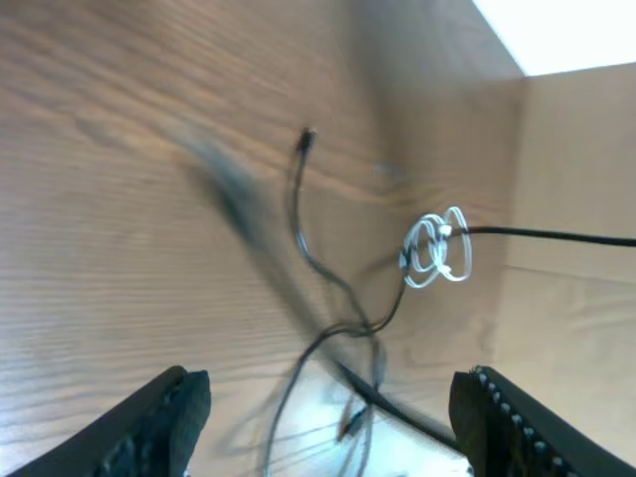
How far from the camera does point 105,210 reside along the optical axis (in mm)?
271

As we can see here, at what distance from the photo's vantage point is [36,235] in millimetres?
244

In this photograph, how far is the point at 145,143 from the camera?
28.5 centimetres

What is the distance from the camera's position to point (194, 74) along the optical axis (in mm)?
307

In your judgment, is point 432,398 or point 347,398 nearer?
point 347,398

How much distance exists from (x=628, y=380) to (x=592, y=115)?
0.501 metres

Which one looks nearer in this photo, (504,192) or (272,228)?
(272,228)

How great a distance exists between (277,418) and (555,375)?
2.170 feet

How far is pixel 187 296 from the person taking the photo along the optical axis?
321 mm

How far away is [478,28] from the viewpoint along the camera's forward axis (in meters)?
0.682

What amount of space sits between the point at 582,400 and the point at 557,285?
220 millimetres

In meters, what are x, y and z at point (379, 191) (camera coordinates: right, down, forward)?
(0.072, -0.055, 0.503)

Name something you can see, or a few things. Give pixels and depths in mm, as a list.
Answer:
- white coil [437, 249]: 638 mm
- cardboard wall [635, 158]: 766 mm

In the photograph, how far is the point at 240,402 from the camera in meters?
0.372

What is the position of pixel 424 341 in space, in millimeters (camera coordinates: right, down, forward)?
(160, 154, 638)

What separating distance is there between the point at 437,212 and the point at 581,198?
1.281 feet

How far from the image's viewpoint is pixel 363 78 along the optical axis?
18.07 inches
